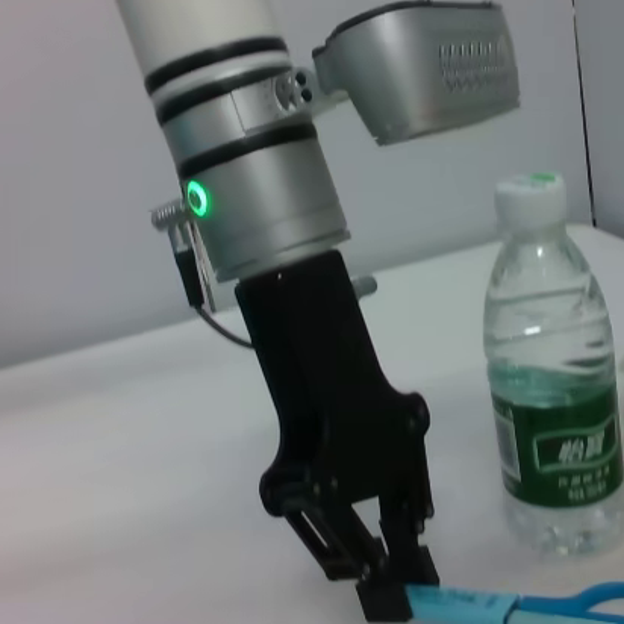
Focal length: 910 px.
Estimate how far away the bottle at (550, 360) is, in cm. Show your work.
Physical size ≈ 18.3 cm
Edge pixels: (527, 175), (575, 552)
Apparent size = √((575 − 527)² + (552 − 175)²) = 380 px
Distance from the camera = focal length × physical size ÷ apparent size = 910 × 18.3 ÷ 380 = 43.8 cm
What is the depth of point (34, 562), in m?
0.51
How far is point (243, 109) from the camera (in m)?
0.33
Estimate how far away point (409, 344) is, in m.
0.71
